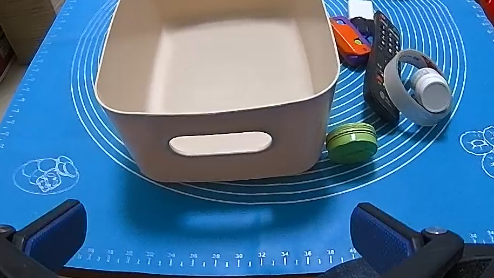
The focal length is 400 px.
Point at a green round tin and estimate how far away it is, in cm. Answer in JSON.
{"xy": [351, 142], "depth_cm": 33.7}
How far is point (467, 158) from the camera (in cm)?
35.0
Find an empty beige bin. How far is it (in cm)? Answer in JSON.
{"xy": [220, 58], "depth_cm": 49.4}
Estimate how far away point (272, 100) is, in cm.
43.5
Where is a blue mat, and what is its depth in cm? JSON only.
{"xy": [264, 219], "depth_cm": 34.3}
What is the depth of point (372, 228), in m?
0.12
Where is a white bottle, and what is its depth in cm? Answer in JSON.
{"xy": [430, 87], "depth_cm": 35.4}
